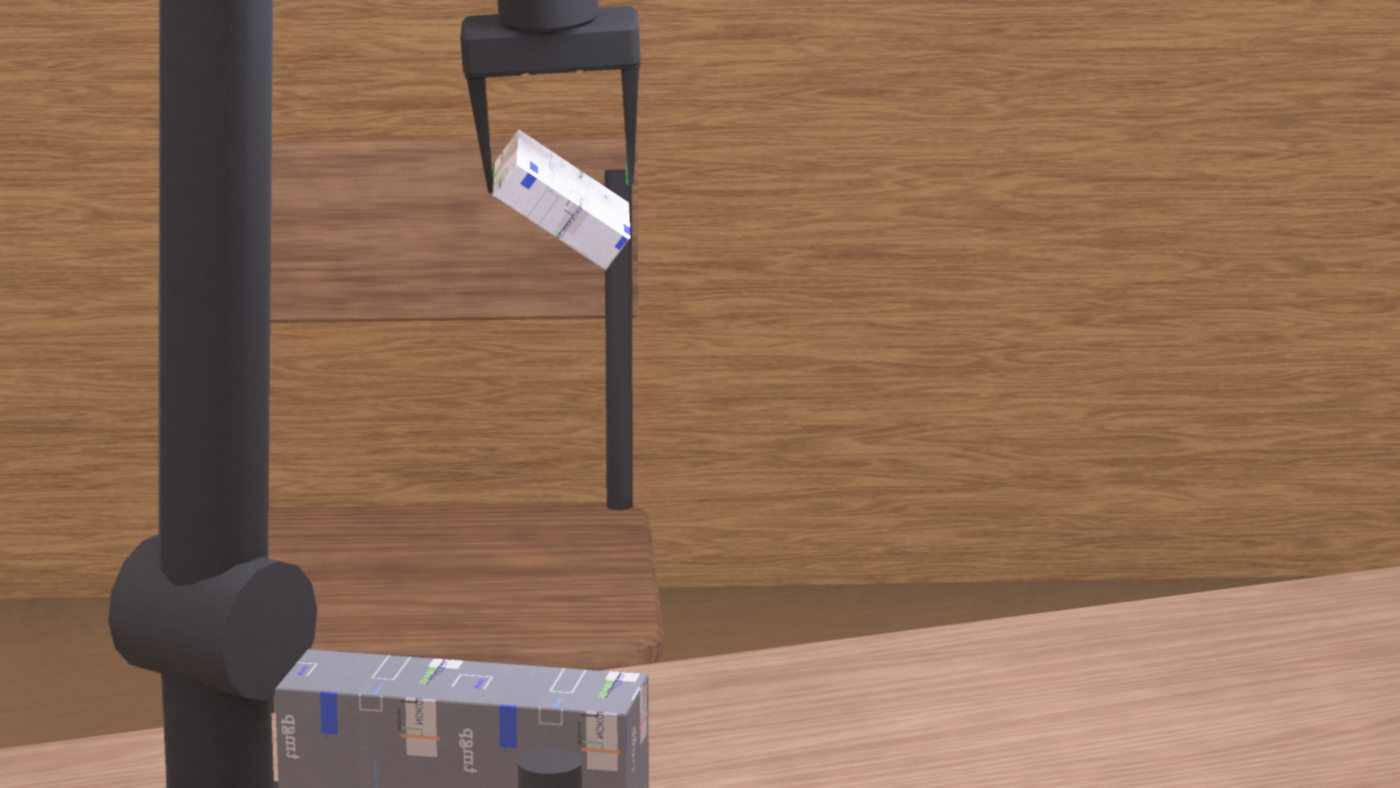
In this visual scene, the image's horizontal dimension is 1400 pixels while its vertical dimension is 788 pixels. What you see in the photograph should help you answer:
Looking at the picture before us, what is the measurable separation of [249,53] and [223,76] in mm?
20

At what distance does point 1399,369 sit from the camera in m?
4.69

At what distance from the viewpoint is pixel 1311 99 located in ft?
14.99

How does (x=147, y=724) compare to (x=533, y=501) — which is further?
(x=533, y=501)

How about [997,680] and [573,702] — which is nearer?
[573,702]

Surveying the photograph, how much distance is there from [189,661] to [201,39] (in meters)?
0.35

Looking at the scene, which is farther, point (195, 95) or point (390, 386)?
point (390, 386)

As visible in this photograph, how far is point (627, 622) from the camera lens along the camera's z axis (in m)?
3.30

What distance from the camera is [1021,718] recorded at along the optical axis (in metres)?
2.28

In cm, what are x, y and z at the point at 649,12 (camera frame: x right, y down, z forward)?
(-6.5, -49.2, 448.8)

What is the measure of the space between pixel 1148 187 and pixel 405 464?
41.48 inches

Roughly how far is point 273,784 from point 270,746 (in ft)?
0.09

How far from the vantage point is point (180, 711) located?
6.576ft

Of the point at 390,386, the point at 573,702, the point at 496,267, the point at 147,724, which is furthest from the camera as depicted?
the point at 390,386

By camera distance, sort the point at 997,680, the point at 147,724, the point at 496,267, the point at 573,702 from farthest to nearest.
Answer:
the point at 147,724 > the point at 496,267 > the point at 997,680 > the point at 573,702

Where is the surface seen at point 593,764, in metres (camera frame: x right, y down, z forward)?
(-0.057, 0.197, 1.846)

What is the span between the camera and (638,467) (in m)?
4.67

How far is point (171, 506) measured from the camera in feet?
6.48

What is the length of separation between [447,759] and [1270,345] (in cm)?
295.8

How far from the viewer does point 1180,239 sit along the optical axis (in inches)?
181.75

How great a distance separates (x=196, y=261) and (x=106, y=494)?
9.059ft

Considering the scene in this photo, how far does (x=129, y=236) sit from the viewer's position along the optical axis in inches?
178.61

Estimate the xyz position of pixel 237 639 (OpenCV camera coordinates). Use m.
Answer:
(-0.262, 0.139, 1.968)
